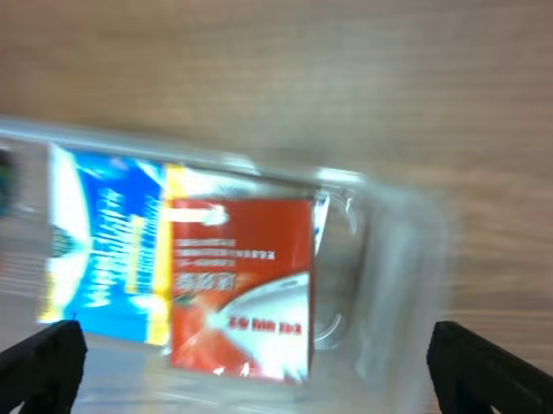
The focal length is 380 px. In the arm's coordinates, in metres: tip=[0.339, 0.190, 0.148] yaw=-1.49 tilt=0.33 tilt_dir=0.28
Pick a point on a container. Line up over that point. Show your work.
Container: at (378, 298)
Where the gripper would land: (263, 263)
Error right in the image ~ 0.073 m
Error up in the image ~ -0.042 m
Image right, in the arm's axes = (cos(yaw), sin(yaw)) = (cos(-1.49), sin(-1.49)) = (0.081, -0.997)
Image up, in the arm's axes = (-sin(yaw), cos(yaw)) = (0.997, 0.081)
Move = error right * image right + error up * image up = 0.073 * (0.081, -0.997) + (-0.042) * (0.997, 0.081) = (-0.036, -0.076) m
Goal = tip + move = (0.339, 0.190) + (-0.036, -0.076) = (0.303, 0.114) m
Length of the move = sqrt((-0.036)**2 + (-0.076)**2) = 0.084 m
Already lined up (within 0.02 m)? 0.084 >= 0.02, so no
